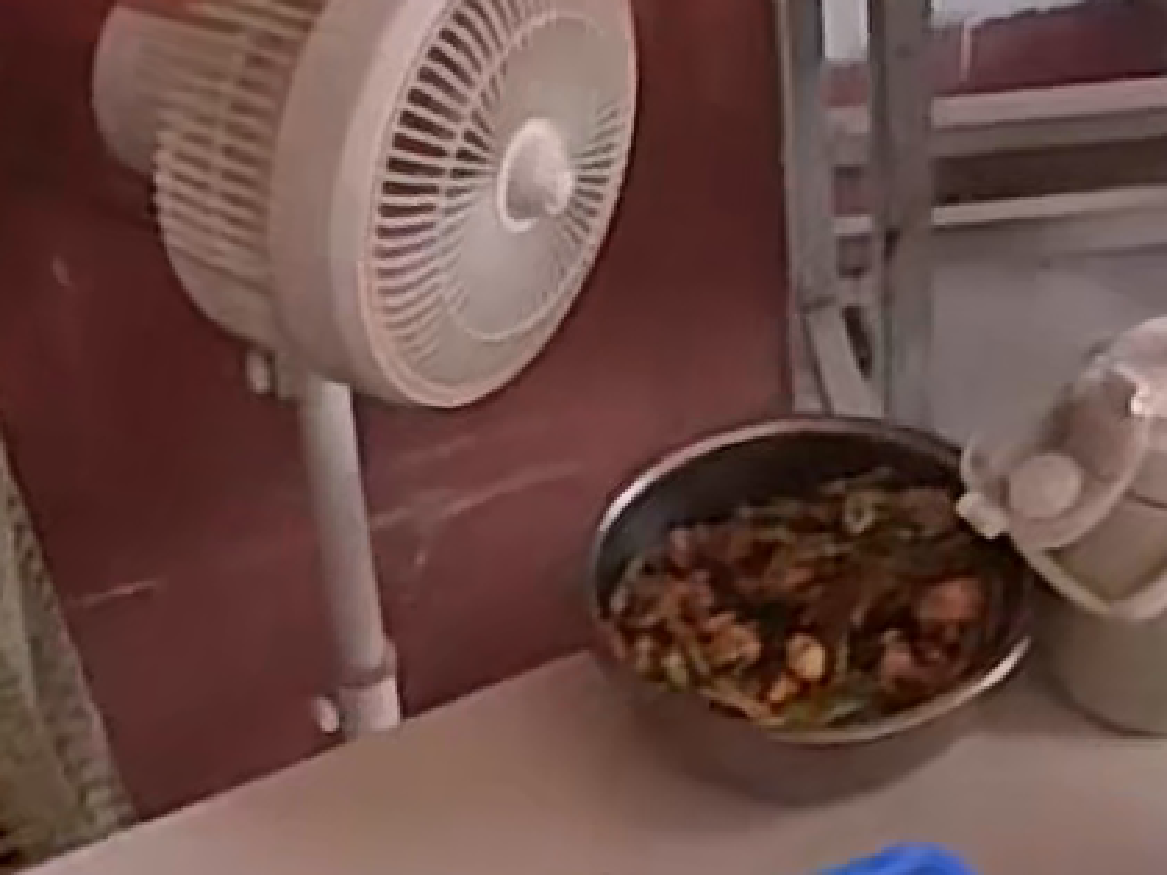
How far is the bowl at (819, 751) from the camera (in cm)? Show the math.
Endpoints: (586, 609), (1029, 609)
Physical size ≈ 20.0 cm
Size in pixels = 1029 − 586 = 443 px
Focal length ≈ 1920 px
Depth = focal length × physical size ÷ size in pixels = 1920 × 20.0 ÷ 443 = 86.7 cm
